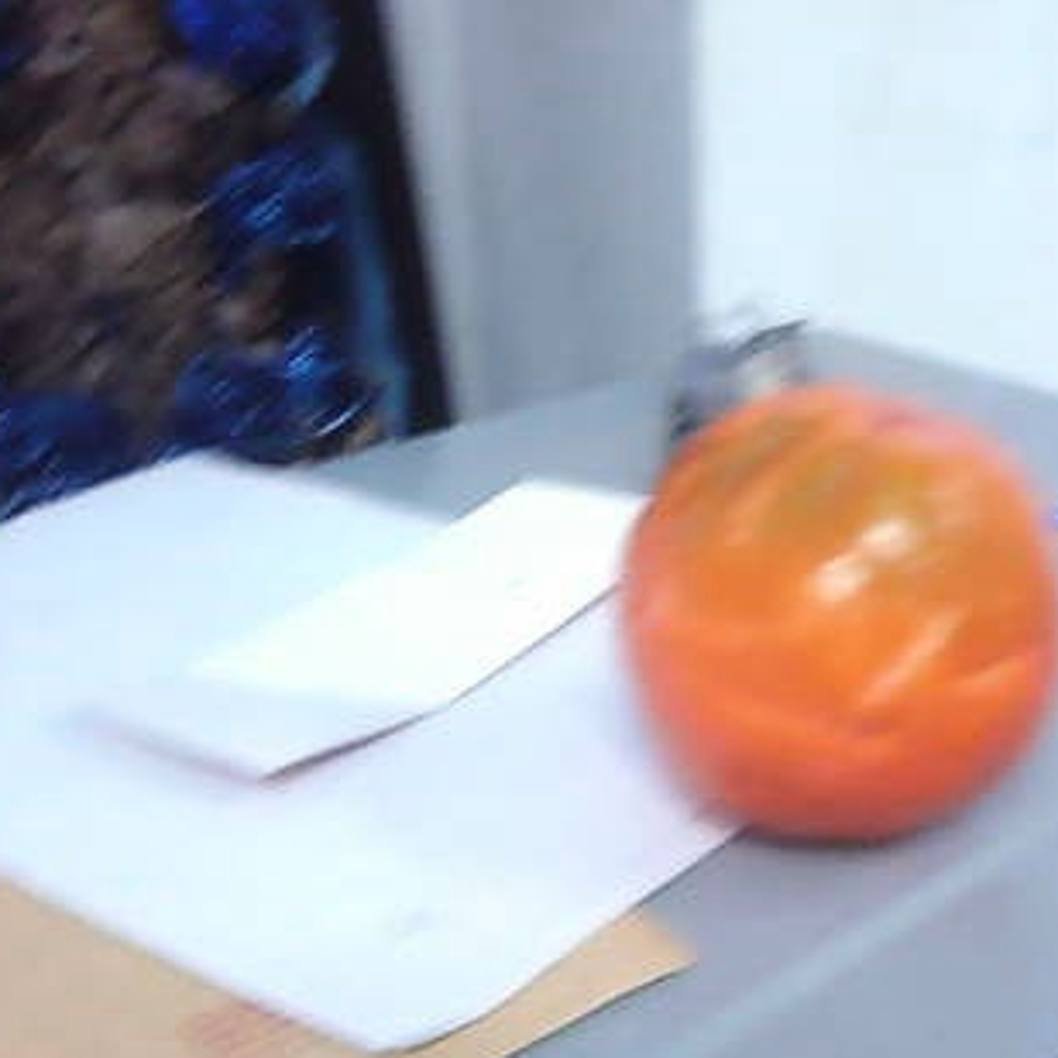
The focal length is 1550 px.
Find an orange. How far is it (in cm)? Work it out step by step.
Pixel: (836, 613)
Opposite edges: (843, 386), (843, 839)
Span in pixels = 839 - 386 = 453 px
Physical span ≈ 7.3 cm
Depth = focal length * physical span / span in pixels = 1550 * 7.3 / 453 = 25.0 cm
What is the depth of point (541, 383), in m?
0.754
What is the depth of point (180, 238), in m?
0.552
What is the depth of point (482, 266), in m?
0.765
